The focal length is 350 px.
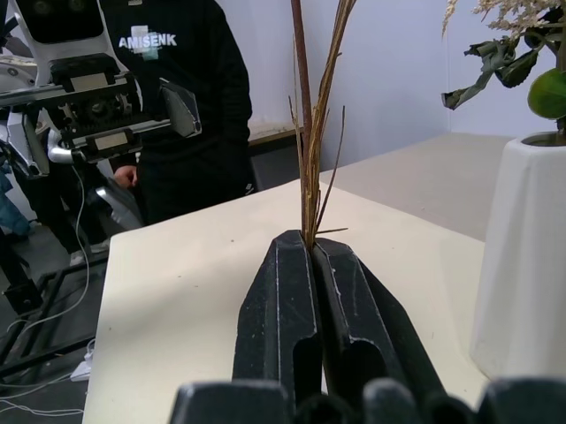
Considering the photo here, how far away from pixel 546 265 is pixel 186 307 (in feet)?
1.008

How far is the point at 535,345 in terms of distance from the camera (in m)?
0.190

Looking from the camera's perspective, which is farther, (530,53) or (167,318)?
(167,318)

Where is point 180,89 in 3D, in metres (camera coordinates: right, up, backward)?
(-0.056, 0.070, -0.200)

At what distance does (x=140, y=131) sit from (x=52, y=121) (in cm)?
4.9

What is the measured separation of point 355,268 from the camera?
0.073 metres

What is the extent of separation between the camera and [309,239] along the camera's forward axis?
0.088 meters

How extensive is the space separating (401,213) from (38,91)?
0.428 m

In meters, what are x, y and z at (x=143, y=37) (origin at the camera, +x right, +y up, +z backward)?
(-0.345, 0.445, -0.886)

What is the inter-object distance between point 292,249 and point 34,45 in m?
0.223

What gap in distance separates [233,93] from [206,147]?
0.159 metres

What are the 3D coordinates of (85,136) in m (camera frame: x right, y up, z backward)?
(-0.118, 0.046, -0.212)

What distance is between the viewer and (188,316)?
13.65 inches

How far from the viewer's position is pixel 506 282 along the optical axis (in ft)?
0.640

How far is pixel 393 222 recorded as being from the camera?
46.5 cm

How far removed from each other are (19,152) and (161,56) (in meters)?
0.826

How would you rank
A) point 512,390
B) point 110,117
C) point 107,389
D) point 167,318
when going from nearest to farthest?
point 512,390 → point 110,117 → point 107,389 → point 167,318

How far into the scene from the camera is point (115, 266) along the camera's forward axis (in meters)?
0.498

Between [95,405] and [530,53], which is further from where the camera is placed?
[95,405]

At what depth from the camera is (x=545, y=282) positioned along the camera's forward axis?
17.9 cm

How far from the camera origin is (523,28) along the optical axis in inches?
6.53

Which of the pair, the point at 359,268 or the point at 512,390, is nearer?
the point at 512,390

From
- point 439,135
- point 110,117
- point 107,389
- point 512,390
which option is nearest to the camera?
point 512,390
